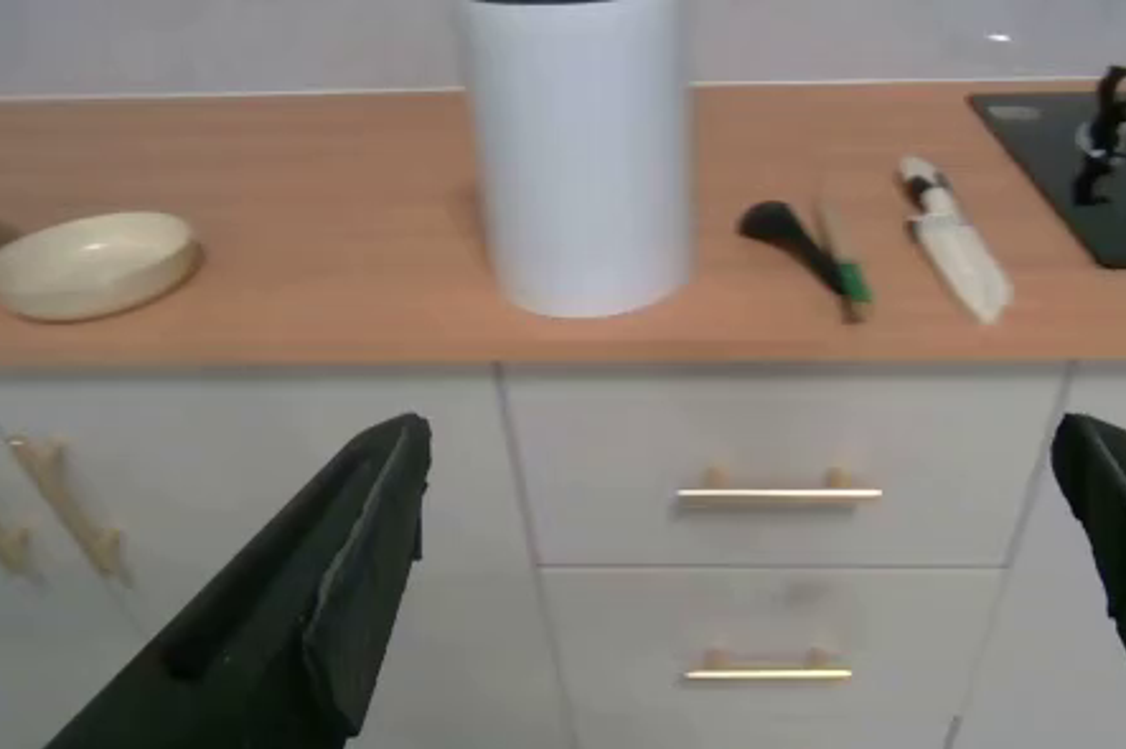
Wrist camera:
Sweeping your eyes across from the right edge, would the bowl at pixel (82, 288) be seen after or before the midpoint?
After

Which side should I shove the bowl at pixel (82, 288) from, right or left, so it slides out of the frame across the more distant side edge?
Left

